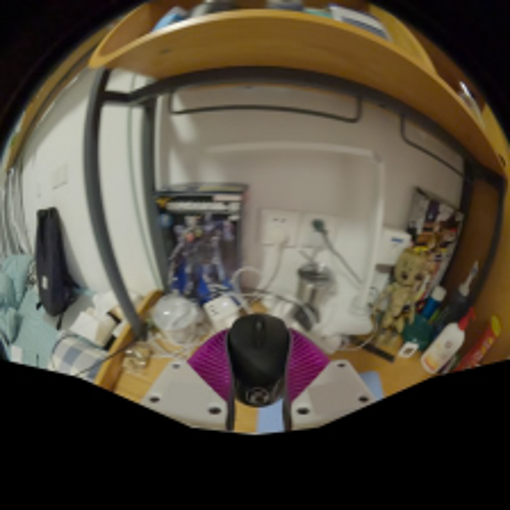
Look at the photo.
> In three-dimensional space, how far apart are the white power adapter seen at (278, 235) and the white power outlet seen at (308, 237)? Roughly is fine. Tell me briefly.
Approximately 7 cm.
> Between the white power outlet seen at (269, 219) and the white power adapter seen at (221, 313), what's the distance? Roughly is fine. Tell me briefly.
~24 cm
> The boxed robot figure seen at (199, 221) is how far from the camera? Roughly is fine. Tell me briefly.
Roughly 38 cm.
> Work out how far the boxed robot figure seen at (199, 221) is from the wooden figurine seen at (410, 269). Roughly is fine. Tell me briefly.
They're about 47 cm apart.
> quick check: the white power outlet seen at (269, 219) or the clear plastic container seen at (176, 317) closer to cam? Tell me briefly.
The clear plastic container sits closer.
